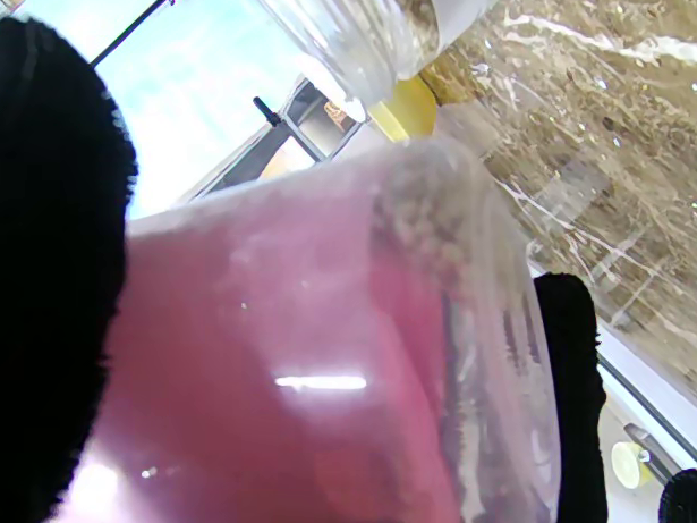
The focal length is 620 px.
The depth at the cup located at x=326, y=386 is 3 inches.
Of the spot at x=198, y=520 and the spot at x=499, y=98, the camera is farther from the spot at x=499, y=98.
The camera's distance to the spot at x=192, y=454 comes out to 3 inches.
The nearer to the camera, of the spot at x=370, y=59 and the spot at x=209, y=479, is the spot at x=209, y=479.
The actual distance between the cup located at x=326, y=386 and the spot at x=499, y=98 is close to 12 inches.
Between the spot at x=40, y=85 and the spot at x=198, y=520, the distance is 2 inches.
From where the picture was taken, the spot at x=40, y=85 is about 3 inches away.
